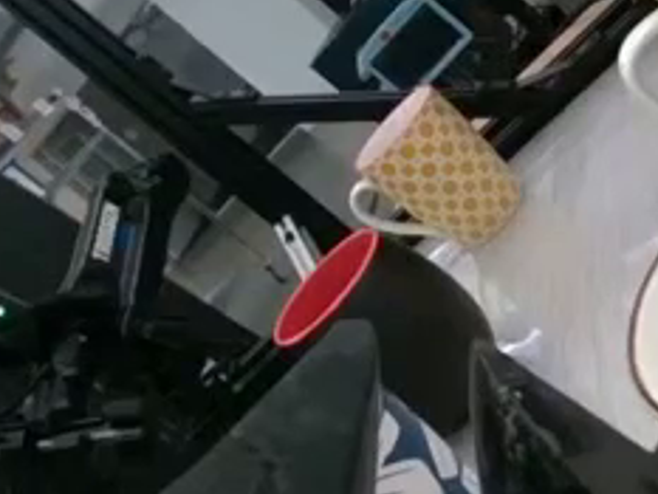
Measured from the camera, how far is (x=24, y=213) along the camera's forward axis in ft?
9.277

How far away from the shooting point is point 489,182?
668 millimetres

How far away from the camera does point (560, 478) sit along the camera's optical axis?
0.075m

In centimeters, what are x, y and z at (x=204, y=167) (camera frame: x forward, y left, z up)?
(82.4, 11.3, 7.2)

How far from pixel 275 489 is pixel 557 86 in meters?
0.705

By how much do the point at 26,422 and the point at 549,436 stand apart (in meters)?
0.878

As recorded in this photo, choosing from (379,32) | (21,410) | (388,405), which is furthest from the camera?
(379,32)

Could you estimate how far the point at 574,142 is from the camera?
0.670 meters

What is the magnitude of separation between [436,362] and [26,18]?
490mm

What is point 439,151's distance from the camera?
65.3cm

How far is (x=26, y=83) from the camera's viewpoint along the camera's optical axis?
4.197m

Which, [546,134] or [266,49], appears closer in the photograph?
[546,134]

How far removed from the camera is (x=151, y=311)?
961 mm

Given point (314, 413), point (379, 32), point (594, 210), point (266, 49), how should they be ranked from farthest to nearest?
1. point (266, 49)
2. point (379, 32)
3. point (594, 210)
4. point (314, 413)

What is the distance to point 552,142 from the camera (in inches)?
27.89

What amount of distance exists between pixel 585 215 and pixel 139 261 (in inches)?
21.18

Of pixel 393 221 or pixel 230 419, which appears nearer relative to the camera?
pixel 393 221

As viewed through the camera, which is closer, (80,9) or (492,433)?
(492,433)

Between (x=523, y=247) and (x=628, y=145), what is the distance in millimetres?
95

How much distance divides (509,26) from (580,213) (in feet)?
8.012

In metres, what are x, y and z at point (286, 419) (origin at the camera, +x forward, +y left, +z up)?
(0.079, 0.004, -0.015)

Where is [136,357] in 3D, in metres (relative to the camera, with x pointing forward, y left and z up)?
(0.953, 0.200, -0.113)

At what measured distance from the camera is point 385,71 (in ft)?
9.236
